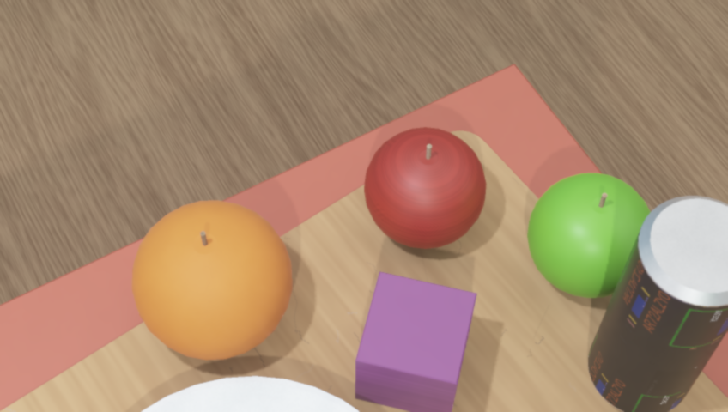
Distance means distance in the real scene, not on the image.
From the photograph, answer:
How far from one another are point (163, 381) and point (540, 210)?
8.33 inches

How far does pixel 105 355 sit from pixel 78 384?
0.020 m

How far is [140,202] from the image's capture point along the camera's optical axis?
4.768ft

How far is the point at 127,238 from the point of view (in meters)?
1.427

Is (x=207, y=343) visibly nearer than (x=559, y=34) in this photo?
Yes

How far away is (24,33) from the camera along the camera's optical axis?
1586mm

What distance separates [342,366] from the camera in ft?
2.008

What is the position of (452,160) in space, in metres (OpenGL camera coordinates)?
(0.045, 0.023, -0.608)

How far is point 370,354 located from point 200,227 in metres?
0.101

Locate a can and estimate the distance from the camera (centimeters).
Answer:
(664,308), 50.1 centimeters

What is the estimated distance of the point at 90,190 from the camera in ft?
4.792

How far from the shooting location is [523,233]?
2.144 feet

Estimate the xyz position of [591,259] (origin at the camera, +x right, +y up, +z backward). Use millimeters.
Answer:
(113, -27, -589)

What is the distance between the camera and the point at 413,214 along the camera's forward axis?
1.983 ft

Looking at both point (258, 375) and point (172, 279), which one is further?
point (258, 375)

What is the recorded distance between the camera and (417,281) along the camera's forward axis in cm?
58.3

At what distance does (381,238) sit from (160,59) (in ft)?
3.211

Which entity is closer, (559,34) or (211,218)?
(211,218)
